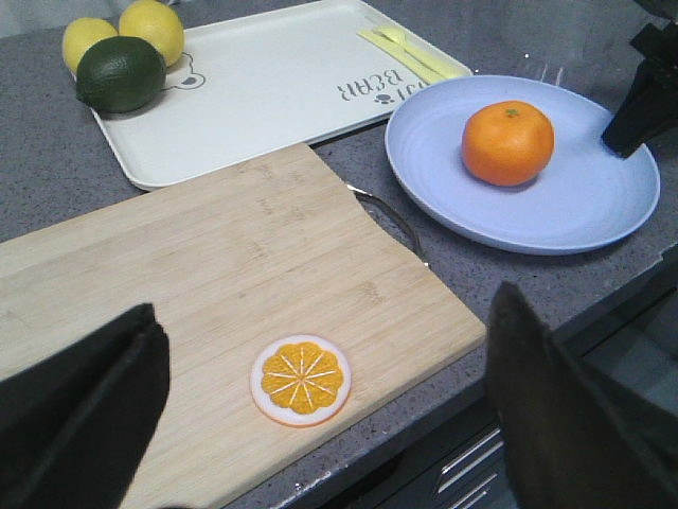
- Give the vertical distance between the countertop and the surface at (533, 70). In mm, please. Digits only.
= 0
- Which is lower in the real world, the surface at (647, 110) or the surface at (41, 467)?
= surface at (647, 110)
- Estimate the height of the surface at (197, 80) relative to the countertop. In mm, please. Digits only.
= 0
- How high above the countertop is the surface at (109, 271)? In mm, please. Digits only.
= 16
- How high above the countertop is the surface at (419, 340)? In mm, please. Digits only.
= 16
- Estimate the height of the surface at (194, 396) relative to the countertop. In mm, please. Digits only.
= 16
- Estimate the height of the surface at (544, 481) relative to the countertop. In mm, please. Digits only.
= 205
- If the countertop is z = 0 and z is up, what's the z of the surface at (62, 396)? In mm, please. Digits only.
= 224
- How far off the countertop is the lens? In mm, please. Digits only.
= 294
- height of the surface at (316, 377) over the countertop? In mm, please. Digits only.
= 17
